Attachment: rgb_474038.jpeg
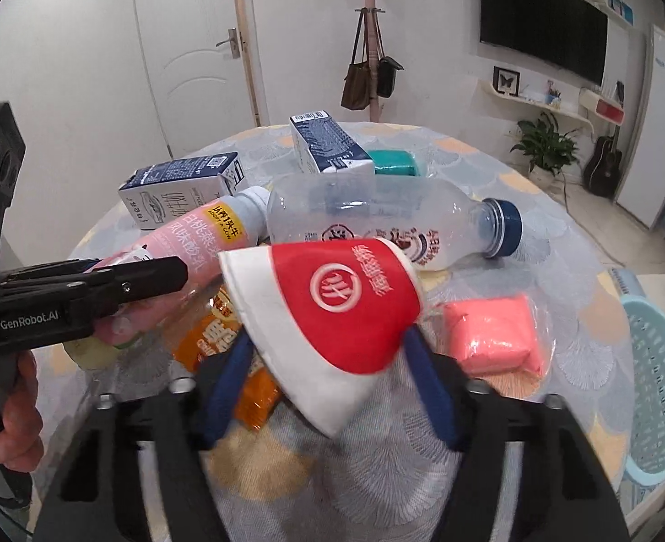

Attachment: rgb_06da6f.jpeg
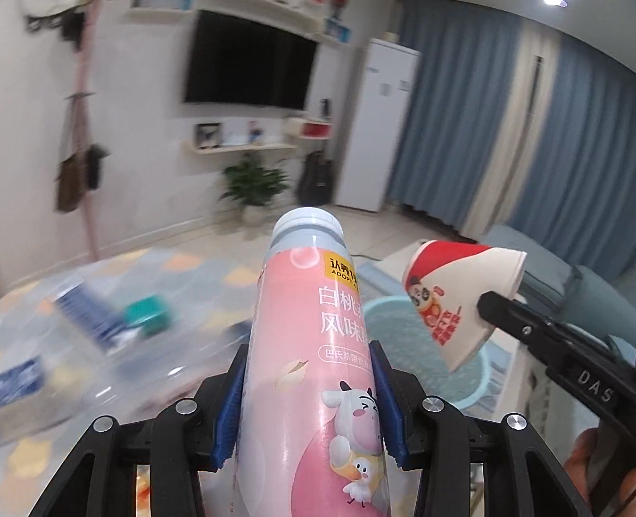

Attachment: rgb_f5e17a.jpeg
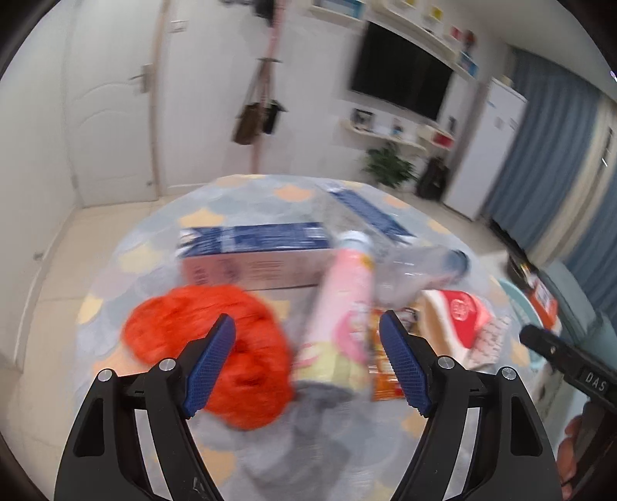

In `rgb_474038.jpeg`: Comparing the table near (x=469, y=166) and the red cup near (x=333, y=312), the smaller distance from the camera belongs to the red cup.
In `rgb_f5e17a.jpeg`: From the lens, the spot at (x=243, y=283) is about 21 cm away.
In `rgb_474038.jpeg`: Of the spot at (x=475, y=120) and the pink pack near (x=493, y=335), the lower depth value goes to the pink pack near (x=493, y=335).
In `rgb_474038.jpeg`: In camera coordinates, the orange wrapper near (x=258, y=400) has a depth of 12 cm.
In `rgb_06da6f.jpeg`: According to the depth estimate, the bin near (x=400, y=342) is 59 cm from the camera.
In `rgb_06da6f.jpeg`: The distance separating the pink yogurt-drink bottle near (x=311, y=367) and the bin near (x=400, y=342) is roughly 55 cm.
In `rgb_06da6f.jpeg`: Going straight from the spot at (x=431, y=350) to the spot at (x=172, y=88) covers 174 cm.
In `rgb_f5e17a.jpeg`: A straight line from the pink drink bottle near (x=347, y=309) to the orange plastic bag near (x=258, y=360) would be 8 cm long.
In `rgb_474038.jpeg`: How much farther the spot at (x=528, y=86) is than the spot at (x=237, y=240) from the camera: 99 cm.
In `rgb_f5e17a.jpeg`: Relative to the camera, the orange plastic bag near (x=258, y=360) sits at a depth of 13 cm.
